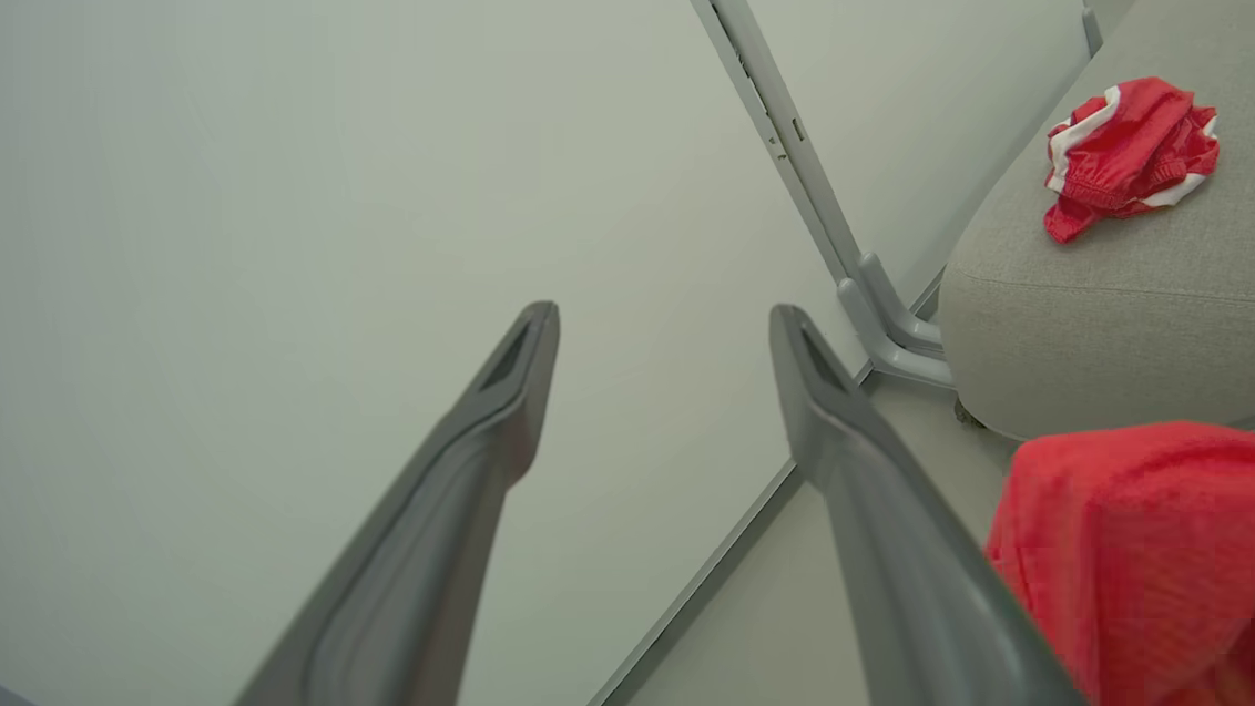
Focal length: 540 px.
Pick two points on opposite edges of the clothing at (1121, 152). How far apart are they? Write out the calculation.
Real span ≈ 17.5 cm
Edge pixels: (1046, 179), (1215, 120)
Span in pixels = √((1215 - 1046)² + (179 - 120)²) = 179 px
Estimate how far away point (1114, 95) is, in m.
0.479
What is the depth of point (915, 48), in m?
0.930
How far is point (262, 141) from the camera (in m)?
0.479
